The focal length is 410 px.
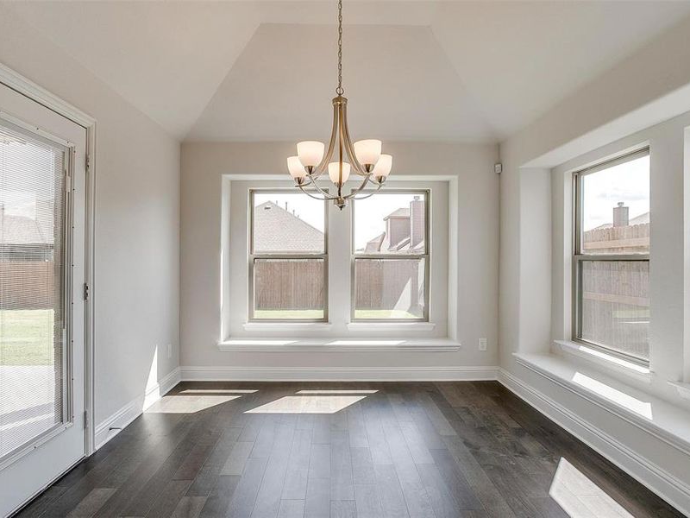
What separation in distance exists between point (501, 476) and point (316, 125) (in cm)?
329

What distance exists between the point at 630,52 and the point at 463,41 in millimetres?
1178

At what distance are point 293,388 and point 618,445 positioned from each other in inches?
105

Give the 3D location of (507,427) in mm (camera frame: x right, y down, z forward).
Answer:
(1248, 1294, 3116)

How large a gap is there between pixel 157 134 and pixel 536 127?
11.0 ft

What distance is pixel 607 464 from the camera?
101 inches

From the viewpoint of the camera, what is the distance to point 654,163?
2.65m

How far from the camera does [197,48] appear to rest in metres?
3.10

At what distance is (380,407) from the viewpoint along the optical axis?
3506 mm

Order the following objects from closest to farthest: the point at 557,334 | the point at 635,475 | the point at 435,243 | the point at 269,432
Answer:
the point at 635,475
the point at 269,432
the point at 557,334
the point at 435,243

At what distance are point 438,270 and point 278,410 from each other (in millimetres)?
2314

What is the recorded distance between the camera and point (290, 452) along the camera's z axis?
2.70 m

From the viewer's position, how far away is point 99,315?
2764 mm

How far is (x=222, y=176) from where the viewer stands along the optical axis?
425 centimetres

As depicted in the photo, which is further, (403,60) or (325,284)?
(325,284)

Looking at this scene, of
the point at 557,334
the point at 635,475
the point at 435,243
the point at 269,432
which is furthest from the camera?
the point at 435,243

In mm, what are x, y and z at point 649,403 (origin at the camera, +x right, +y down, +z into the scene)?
(1916, 908, 2553)

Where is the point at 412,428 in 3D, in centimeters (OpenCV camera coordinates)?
(51, 129, 308)

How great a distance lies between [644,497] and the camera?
2.22 m

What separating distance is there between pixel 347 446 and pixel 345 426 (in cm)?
32

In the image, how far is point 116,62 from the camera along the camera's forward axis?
274 centimetres

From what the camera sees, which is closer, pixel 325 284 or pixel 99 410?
pixel 99 410
